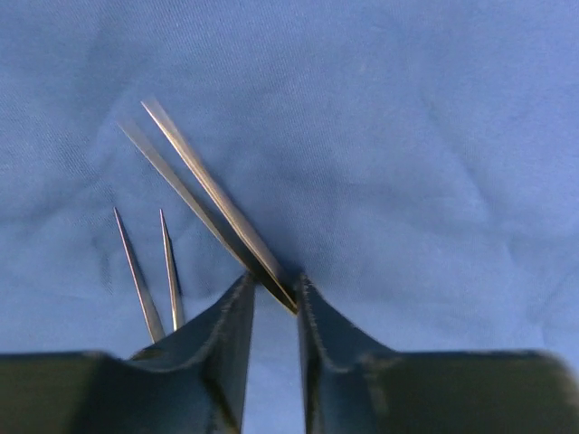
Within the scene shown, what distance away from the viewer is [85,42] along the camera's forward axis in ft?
0.328

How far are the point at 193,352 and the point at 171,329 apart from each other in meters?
0.092

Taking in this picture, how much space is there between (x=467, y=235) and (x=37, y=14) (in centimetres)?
16.2

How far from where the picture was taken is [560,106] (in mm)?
120

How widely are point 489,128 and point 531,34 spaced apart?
0.030 metres

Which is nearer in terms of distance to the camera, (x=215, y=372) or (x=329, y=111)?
(x=215, y=372)

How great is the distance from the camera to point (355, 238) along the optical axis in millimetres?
140

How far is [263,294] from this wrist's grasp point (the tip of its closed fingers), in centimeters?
0.9

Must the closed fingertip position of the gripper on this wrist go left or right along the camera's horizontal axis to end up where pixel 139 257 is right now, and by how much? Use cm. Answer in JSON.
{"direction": "left", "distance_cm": 5.2}

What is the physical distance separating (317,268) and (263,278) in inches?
0.89

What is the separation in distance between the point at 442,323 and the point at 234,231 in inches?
4.33

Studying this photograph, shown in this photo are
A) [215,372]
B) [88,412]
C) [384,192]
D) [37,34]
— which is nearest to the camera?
[88,412]

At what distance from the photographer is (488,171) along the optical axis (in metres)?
0.130

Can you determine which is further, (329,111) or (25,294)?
(25,294)

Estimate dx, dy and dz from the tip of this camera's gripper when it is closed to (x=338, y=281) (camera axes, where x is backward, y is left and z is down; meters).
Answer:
(-0.002, -0.027, 0.002)

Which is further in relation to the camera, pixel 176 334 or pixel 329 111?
pixel 329 111

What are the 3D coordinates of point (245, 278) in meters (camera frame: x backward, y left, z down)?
(-0.138, 0.019, 0.023)

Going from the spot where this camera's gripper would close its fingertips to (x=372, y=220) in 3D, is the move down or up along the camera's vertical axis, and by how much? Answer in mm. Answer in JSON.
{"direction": "up", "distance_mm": 24}

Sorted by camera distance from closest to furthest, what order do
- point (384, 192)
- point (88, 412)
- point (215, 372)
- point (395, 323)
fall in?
point (88, 412) → point (215, 372) → point (384, 192) → point (395, 323)

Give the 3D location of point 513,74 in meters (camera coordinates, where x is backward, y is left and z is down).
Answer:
(-0.113, -0.071, -0.047)

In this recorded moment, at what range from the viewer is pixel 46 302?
0.143 m

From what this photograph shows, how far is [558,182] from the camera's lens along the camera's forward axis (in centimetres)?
13.4

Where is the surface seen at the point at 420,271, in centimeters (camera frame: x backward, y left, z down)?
(-15.1, -5.4, 2.2)

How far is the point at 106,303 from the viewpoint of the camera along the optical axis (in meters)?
0.146

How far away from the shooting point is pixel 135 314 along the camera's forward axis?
0.150 meters

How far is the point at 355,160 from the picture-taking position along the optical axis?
124 mm
